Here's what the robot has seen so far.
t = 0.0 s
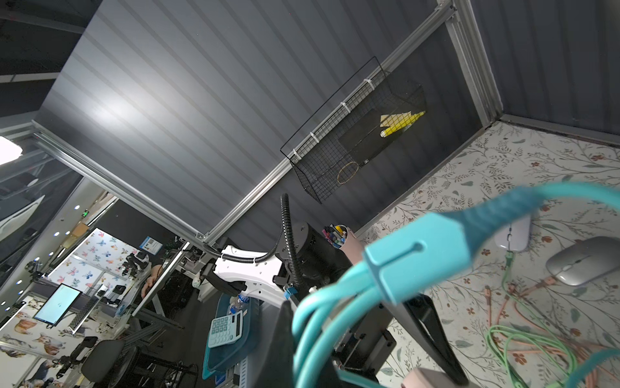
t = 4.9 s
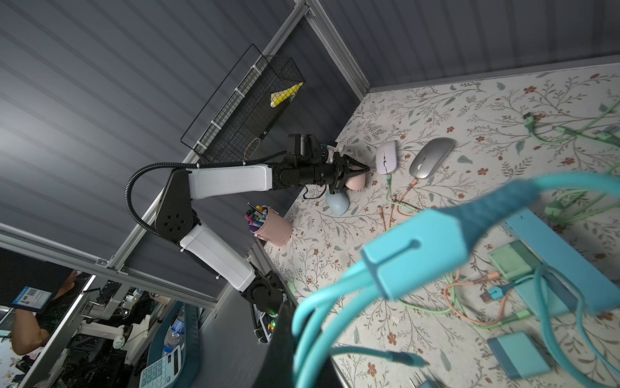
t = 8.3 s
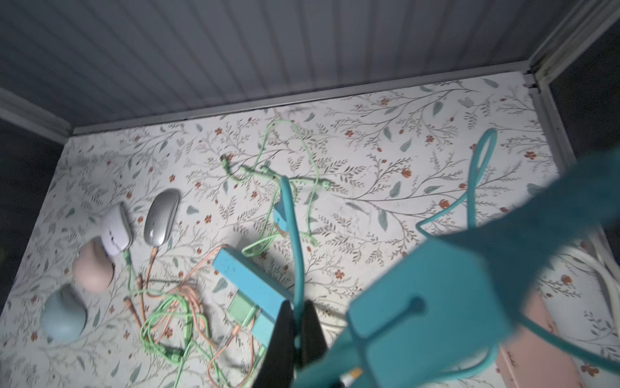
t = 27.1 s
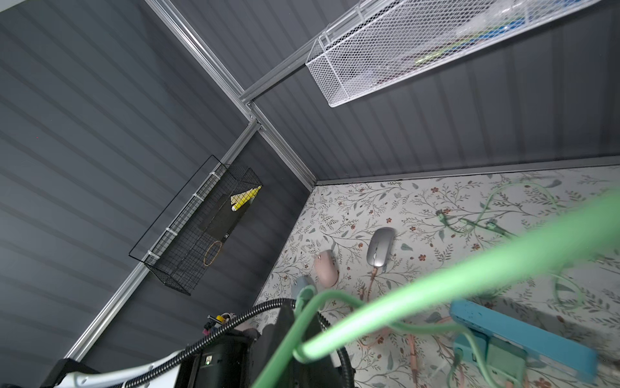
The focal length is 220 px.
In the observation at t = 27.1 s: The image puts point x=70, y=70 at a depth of fifty-three centimetres.
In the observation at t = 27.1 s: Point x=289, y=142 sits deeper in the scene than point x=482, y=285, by eighty-five centimetres.
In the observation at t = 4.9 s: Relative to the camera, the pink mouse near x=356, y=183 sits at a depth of fifty-nine centimetres.
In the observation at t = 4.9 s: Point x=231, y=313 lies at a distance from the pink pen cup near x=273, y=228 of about thirty-three centimetres.
